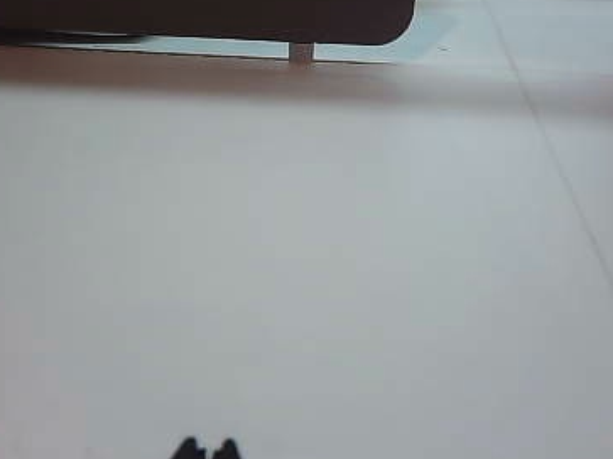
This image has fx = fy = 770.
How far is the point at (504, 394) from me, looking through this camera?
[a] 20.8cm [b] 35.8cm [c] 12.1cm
[b] 35.8cm
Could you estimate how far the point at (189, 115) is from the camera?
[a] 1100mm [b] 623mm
[b] 623mm
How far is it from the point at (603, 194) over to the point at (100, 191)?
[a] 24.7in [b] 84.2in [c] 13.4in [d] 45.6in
[c] 13.4in
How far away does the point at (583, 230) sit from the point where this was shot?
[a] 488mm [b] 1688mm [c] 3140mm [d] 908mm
[a] 488mm
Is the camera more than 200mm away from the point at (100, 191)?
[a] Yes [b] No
[a] Yes
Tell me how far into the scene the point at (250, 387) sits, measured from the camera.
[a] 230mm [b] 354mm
[b] 354mm
